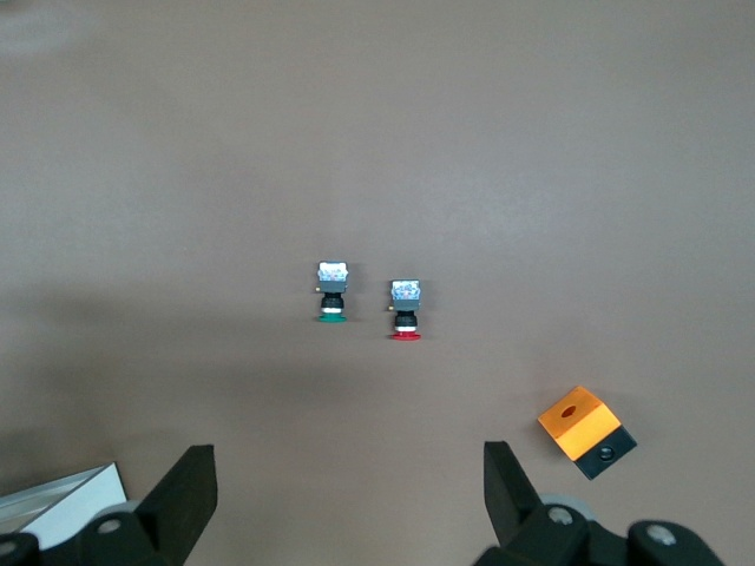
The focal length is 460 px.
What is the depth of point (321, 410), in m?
0.622
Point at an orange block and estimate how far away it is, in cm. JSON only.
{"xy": [580, 419], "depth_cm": 52.9}
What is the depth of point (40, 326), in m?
0.633
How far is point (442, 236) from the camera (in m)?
0.592
